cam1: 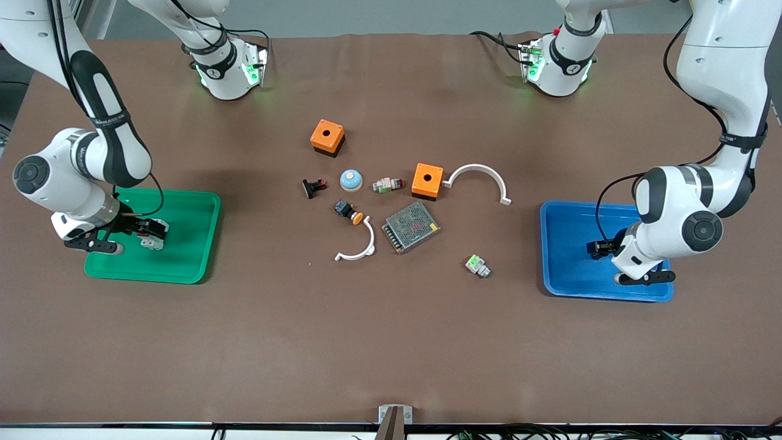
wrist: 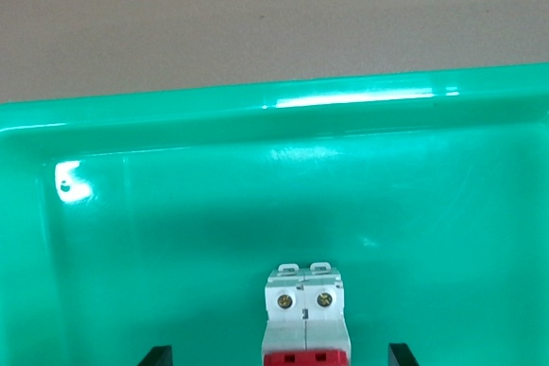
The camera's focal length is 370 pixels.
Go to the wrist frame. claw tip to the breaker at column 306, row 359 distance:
2.4 centimeters
